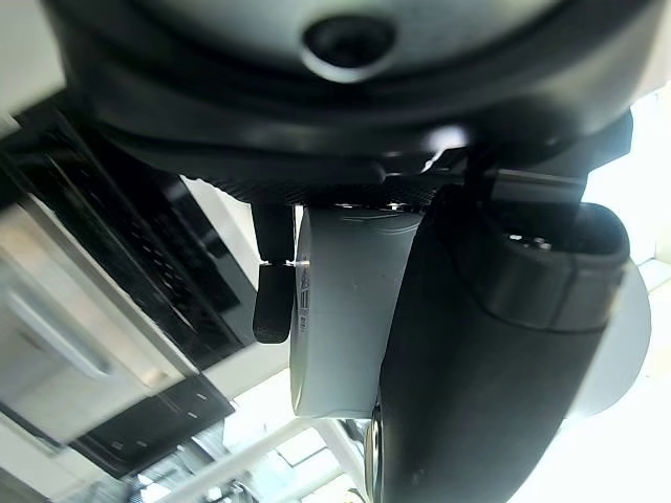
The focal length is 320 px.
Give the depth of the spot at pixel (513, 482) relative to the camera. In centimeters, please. 6.8
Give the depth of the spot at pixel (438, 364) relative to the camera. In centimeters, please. 6.2
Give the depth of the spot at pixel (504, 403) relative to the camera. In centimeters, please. 6.0
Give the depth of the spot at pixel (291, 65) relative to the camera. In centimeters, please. 4.4
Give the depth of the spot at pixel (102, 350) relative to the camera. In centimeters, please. 44.8
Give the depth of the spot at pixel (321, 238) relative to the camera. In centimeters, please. 9.1
